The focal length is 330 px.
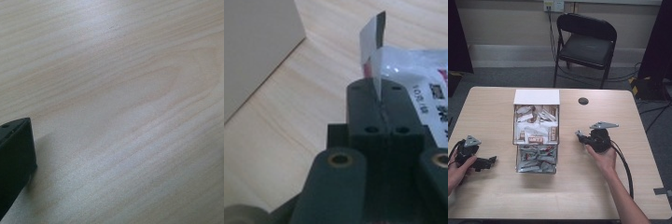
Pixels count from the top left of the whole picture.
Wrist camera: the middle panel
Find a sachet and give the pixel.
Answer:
(438, 107)

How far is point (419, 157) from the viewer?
0.074 metres

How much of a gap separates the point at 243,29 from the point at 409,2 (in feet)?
0.327

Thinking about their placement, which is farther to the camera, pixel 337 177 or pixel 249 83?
pixel 249 83

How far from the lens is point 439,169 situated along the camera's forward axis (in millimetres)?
69

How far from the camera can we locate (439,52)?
16.6 centimetres

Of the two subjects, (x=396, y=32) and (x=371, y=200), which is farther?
(x=396, y=32)

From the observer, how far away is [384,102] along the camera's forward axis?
96 millimetres

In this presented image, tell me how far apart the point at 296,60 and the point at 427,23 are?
0.252ft

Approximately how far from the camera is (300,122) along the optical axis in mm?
165

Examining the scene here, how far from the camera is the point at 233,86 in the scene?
0.538 ft

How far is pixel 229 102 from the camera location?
0.547 ft

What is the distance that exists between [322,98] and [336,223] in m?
0.118

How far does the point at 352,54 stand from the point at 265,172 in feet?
0.252

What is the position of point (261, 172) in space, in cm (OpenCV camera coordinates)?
(-3.4, 2.8, 15.6)

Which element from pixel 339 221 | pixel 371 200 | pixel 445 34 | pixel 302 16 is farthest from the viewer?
pixel 302 16

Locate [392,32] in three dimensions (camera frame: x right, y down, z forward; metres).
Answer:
(0.032, -0.045, 0.183)

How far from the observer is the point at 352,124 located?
0.282ft
